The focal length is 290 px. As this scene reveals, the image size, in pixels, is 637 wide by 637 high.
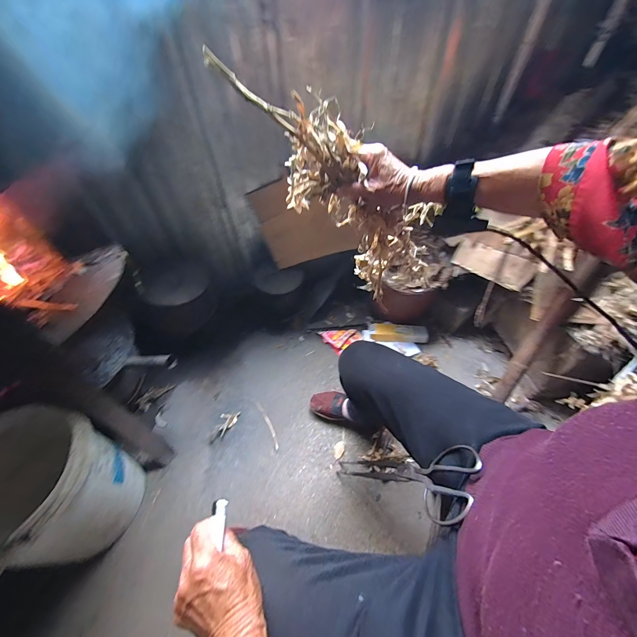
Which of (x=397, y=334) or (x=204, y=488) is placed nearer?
(x=204, y=488)

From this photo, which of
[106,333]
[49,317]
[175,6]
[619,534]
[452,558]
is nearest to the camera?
[619,534]

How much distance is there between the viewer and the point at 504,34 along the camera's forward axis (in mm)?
765

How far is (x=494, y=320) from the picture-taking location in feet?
3.324

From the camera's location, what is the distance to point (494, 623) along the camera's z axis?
0.211 meters

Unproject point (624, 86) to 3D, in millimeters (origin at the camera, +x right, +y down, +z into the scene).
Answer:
(772, -585, 720)

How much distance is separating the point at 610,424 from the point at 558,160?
268 millimetres

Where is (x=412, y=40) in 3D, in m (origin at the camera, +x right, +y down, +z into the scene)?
(0.249, -0.736, 0.756)

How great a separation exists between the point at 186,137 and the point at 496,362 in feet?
4.079

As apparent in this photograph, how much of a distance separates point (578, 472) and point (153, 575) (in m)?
0.935

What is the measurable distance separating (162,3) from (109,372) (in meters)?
0.889

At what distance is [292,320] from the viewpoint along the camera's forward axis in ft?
3.813

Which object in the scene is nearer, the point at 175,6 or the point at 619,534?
the point at 619,534

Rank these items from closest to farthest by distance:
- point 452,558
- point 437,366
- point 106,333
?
point 452,558 → point 106,333 → point 437,366

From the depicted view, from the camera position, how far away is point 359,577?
35.0cm

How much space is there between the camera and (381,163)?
398mm

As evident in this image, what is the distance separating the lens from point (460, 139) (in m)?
0.939

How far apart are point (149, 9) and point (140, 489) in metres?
1.135

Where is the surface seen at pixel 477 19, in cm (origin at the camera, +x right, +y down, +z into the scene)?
(41.4, -77.8, 74.2)

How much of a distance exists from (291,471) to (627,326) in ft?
3.070

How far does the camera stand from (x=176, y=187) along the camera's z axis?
0.889 meters

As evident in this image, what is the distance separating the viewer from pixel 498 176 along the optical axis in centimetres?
34.1

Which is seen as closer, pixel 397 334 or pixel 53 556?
pixel 53 556
